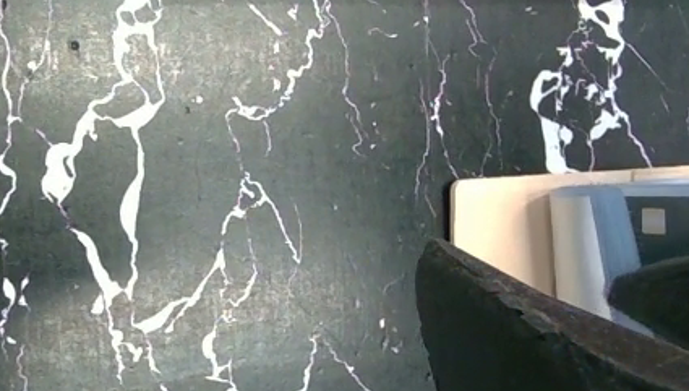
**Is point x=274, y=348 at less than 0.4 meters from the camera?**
Yes.

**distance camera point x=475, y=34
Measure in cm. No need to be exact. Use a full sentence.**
Point x=475, y=34 appears at a camera distance of 31 centimeters.

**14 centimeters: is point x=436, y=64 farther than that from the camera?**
Yes.

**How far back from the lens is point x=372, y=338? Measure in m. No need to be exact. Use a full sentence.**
Point x=372, y=338 appears at a camera distance of 0.30 meters.

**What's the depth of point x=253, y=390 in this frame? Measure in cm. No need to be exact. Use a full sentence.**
Seen from the camera, point x=253, y=390 lies at a depth of 27 centimeters.

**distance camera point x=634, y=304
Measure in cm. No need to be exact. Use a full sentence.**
From where the picture was taken, point x=634, y=304 is about 29 centimeters away.

